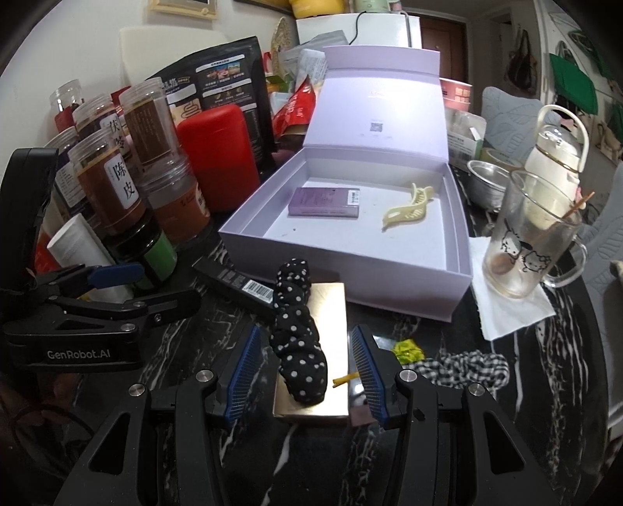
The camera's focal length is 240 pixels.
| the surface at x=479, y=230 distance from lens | 255 millimetres. |
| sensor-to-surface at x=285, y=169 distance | 309 millimetres. |
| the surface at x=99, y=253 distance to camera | 199 millimetres. |
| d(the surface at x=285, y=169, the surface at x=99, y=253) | 263 millimetres. |
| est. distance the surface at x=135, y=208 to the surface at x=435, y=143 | 403 millimetres. |
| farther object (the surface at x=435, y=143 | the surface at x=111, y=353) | The surface at x=435, y=143. |
